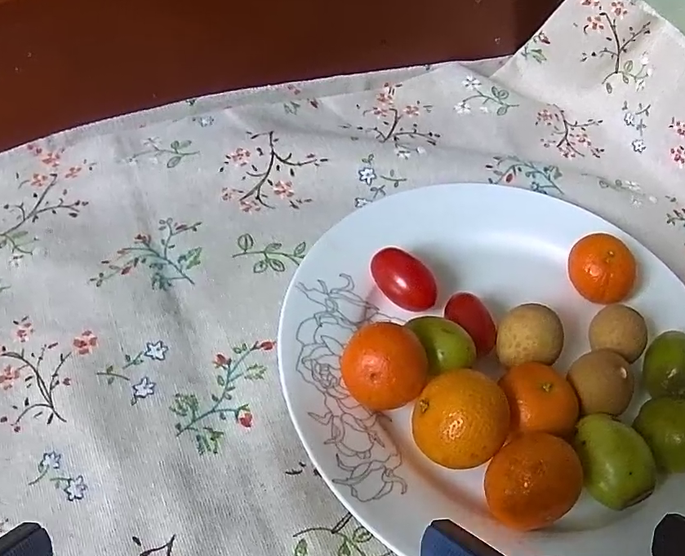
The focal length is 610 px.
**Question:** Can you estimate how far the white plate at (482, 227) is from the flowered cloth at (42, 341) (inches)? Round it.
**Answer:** 8 inches

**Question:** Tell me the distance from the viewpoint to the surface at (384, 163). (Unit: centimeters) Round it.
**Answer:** 32 centimeters

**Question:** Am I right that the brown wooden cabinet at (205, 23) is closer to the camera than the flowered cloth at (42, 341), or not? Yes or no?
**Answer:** No

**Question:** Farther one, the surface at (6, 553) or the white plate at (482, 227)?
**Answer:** The white plate at (482, 227)

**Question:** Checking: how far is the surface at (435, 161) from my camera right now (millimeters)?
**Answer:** 323 millimeters

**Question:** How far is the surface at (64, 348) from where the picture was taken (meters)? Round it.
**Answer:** 0.23 meters

